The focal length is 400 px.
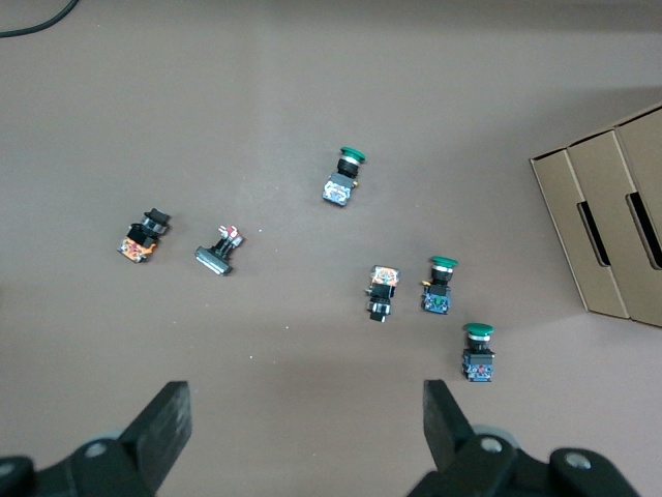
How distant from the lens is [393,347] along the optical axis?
58.3 cm

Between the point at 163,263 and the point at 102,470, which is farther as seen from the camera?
the point at 163,263

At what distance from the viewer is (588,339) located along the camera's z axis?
23.16 inches

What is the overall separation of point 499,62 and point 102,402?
30.03 inches

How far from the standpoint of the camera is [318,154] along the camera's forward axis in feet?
1.90

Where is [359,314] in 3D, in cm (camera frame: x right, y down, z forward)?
(3.7, 9.3, 58.2)

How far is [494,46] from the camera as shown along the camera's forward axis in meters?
0.58

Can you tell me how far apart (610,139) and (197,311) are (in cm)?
55.8

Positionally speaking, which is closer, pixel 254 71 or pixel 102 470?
pixel 102 470

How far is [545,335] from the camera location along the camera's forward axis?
58.7cm

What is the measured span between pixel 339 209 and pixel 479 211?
204mm

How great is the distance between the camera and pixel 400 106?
1.909 ft

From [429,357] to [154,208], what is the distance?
445mm

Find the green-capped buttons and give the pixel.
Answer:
[439, 285]

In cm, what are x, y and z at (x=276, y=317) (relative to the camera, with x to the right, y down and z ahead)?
(-8.2, 9.7, 58.0)

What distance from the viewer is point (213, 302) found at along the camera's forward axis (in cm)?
57.8

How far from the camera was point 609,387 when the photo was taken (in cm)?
58.9
